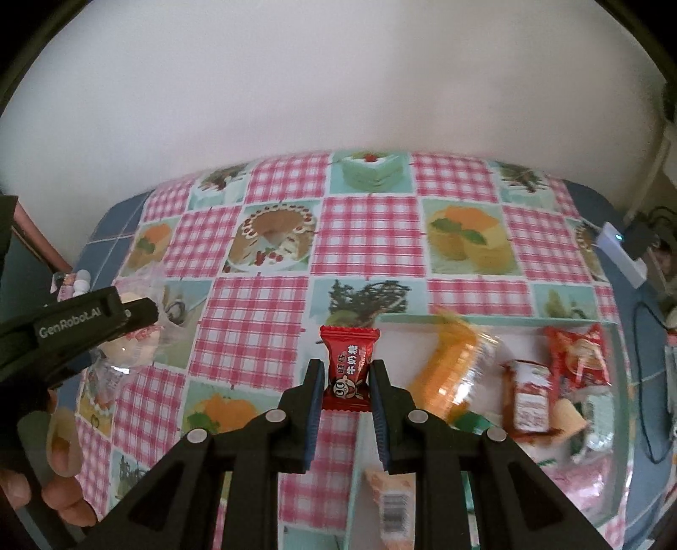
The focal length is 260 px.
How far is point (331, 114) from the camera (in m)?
0.33
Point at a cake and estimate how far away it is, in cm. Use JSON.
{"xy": [367, 170], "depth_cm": 33.1}
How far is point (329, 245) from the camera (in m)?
0.29
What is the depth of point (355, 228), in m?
0.30
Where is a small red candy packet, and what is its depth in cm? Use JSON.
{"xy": [351, 346], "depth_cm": 11.9}
